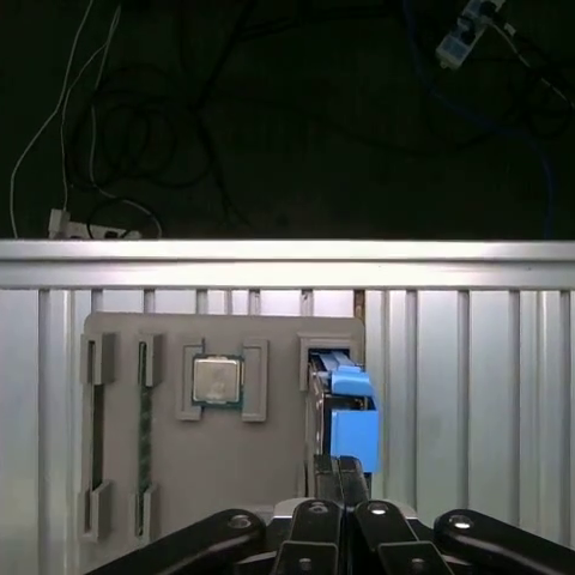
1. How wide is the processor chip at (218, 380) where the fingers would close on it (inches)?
1.3 in
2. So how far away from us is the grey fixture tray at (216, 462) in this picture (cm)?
35.0 cm
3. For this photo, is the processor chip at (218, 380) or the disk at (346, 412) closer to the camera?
The disk
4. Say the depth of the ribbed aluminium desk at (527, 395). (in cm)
36.3 cm
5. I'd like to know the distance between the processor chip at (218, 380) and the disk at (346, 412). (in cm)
16.0 cm
